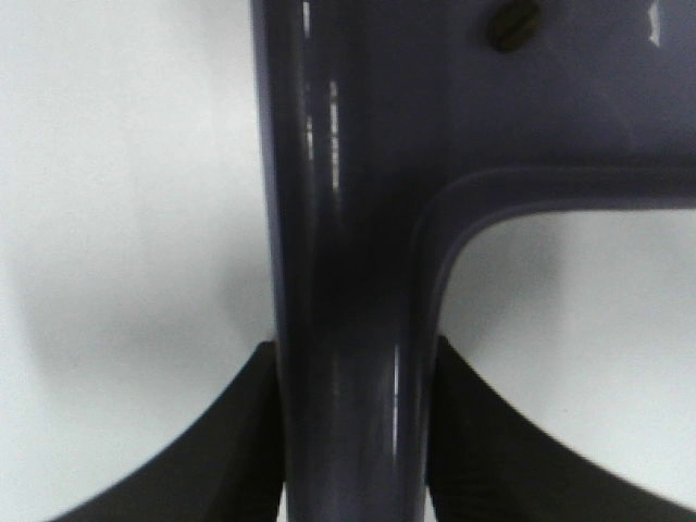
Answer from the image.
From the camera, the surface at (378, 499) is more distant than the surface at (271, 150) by 0.021 m.
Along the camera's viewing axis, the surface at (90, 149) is 0.105 m out.
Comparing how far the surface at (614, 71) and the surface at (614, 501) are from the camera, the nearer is the surface at (614, 501).
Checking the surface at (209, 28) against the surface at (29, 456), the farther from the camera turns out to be the surface at (29, 456).
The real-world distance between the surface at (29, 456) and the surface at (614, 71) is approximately 0.158 m.
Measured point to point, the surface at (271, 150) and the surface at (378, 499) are 0.088 m apart.
